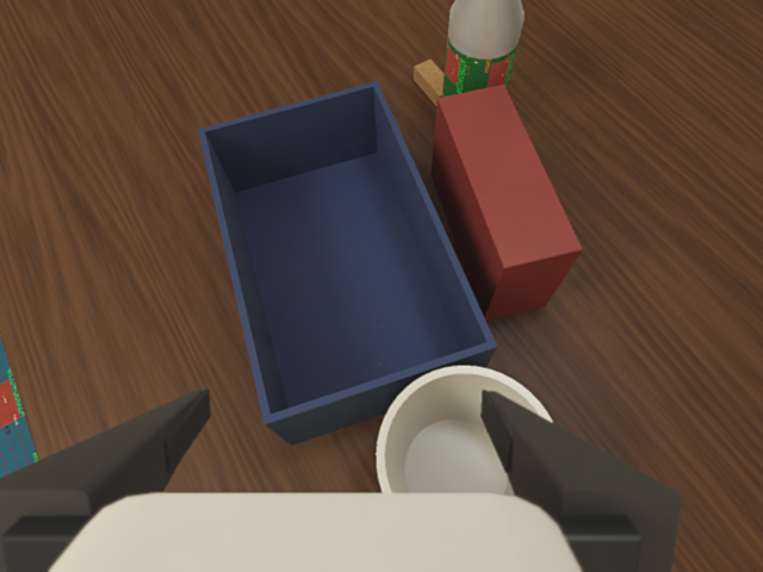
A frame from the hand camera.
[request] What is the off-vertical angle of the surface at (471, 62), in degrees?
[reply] 0 deg
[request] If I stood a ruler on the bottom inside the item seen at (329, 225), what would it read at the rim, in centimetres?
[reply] 8.5 cm
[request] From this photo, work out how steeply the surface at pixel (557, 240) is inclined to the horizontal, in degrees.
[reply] 0 deg
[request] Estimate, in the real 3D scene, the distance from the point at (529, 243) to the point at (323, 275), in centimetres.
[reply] 18.7 cm
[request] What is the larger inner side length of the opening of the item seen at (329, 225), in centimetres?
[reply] 24.5 cm
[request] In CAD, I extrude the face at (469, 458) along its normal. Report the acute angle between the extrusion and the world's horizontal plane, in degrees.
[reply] 90 deg
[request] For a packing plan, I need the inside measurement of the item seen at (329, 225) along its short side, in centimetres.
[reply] 14.7 cm
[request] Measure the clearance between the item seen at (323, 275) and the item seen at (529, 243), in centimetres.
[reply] 2.4 cm
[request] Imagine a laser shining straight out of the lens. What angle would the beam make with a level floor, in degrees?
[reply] 65 deg
